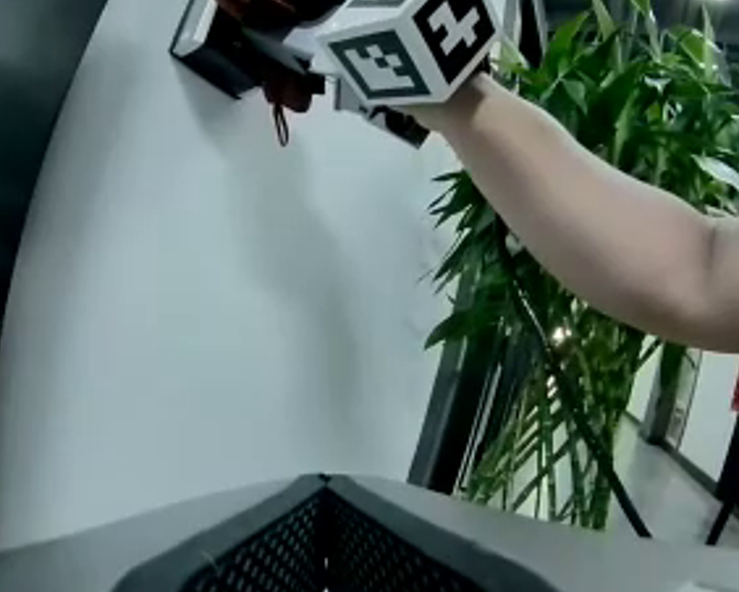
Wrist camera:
distance camera to the keypad @ (208, 30): 27.1 cm
pixel (580, 127) range from camera: 57.7 cm
lens-to-pixel (284, 457) distance: 53.9 cm
depth to pixel (410, 100): 24.0 cm
pixel (1, 27) range from camera: 14.4 cm
range pixel (580, 127) to the keypad @ (208, 30): 56.3 cm
depth reading for pixel (111, 368): 29.2 cm
